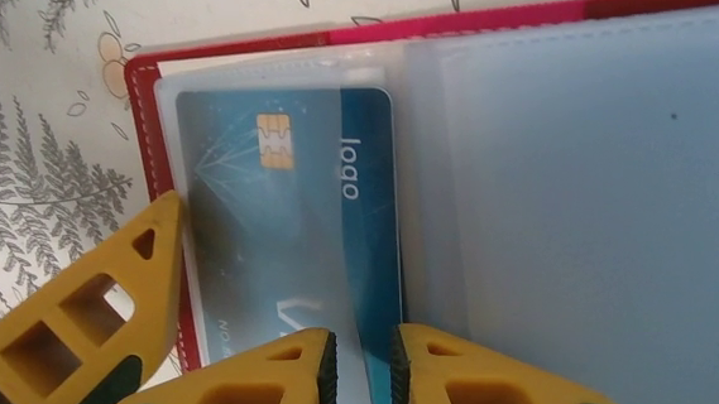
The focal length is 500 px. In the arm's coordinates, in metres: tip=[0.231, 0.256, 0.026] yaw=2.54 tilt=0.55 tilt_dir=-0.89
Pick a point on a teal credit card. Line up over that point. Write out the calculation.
Teal credit card: at (288, 167)
Spot straight below the gripper: (377, 336)
Offset right in the image: about -0.019 m
Offset up in the image: about 0.032 m
Image right, in the arm's axes = (cos(yaw), sin(yaw)) = (cos(2.54), sin(2.54)) = (-0.824, 0.566)
Image up, in the arm's axes = (-sin(yaw), cos(yaw)) = (-0.566, -0.824)
Move = offset right * image right + offset up * image up = -0.019 * (-0.824, 0.566) + 0.032 * (-0.566, -0.824) = (-0.002, -0.037) m
Goal = tip + move = (0.231, 0.256) + (-0.002, -0.037) = (0.229, 0.219) m
Distance to move = sqrt((-0.002)^2 + (-0.037)^2) = 0.037 m
Lined up to begin with (within 0.02 m)? 0.037 >= 0.02, so no
